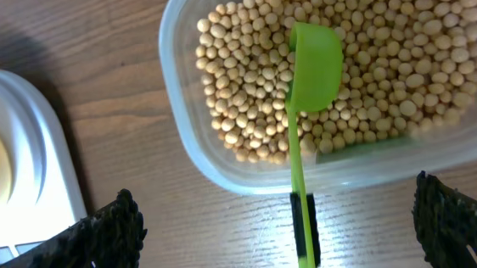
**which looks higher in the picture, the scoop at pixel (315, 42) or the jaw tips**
In the picture, the scoop at pixel (315, 42) appears higher than the jaw tips.

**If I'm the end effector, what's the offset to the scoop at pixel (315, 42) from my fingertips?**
Roughly 2.2 cm right, 4.8 cm up and 5.9 cm forward.

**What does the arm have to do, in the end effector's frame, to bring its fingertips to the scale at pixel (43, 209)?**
The fingertips will meet the scale at pixel (43, 209) after a gripper-frame move of 19.2 cm left, 10.0 cm down and 10.5 cm forward.

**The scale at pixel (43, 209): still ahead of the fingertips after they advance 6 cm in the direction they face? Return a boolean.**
True

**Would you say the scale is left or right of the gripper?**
Left, that's it.

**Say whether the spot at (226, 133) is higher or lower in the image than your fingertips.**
The spot at (226, 133) is higher in the image.

